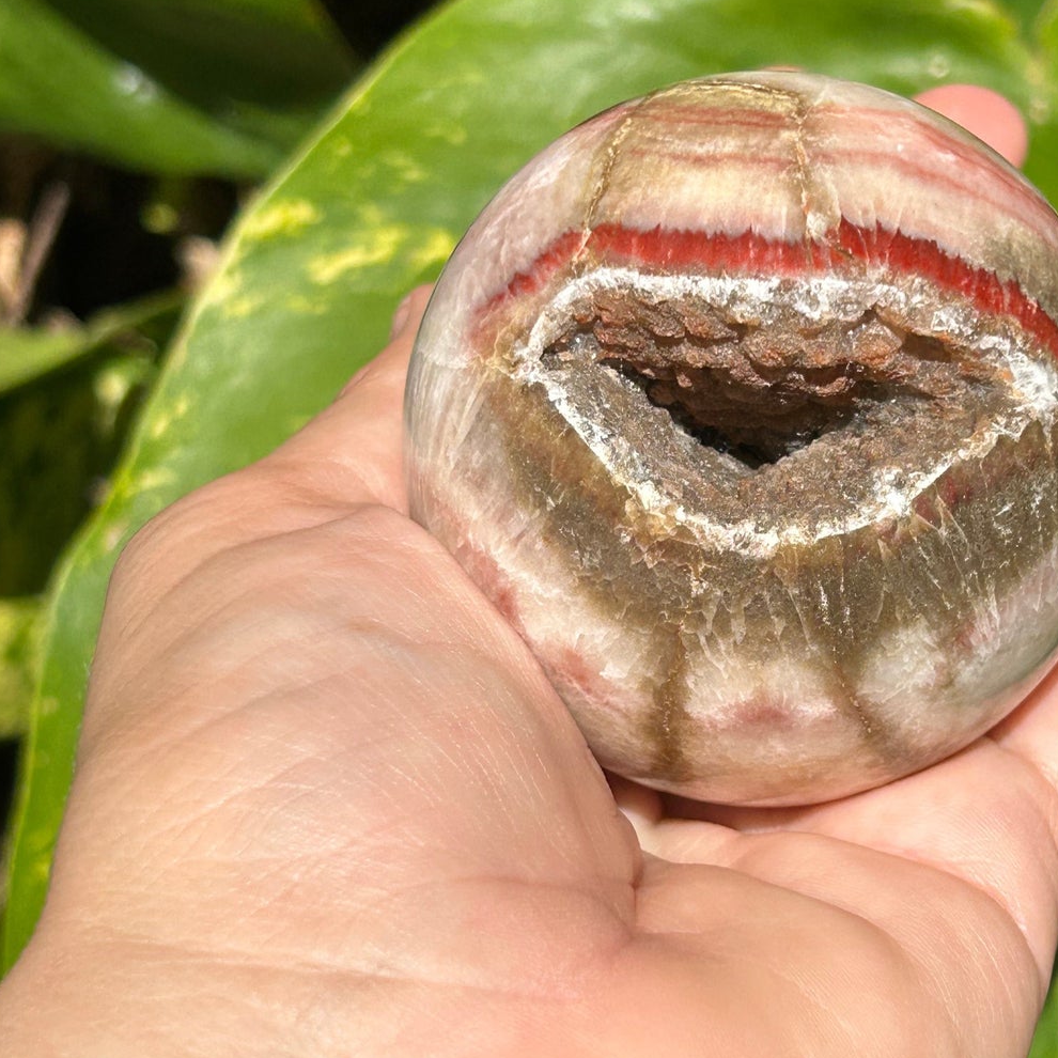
the geode sphere at (772, 431) compared to the green leaf at (462, 153), nearer:
the geode sphere
